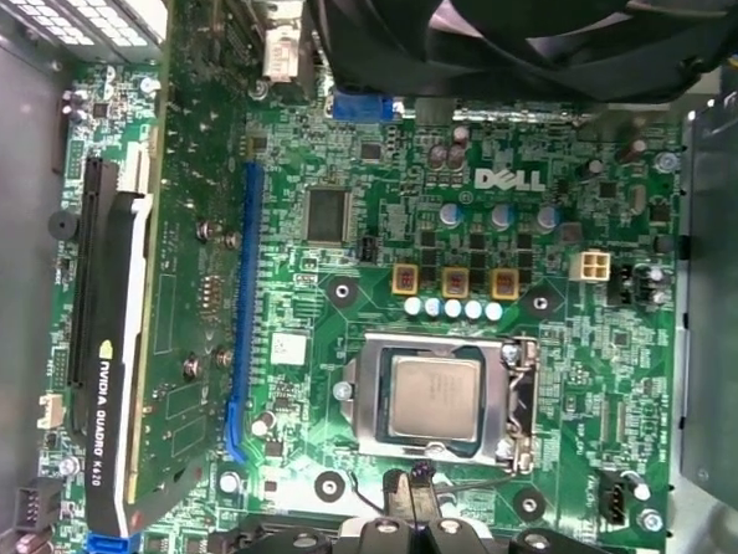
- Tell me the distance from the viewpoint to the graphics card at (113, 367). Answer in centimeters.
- Estimated at 12.3 centimeters.
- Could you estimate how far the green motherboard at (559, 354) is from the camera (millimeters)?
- About 183 millimeters from the camera.
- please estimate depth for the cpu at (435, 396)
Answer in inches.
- I'd estimate 7.1 inches.
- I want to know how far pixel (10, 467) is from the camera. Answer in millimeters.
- It's roughly 190 millimeters from the lens.
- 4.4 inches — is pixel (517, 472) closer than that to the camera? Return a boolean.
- false
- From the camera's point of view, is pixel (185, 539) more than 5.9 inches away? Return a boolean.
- true
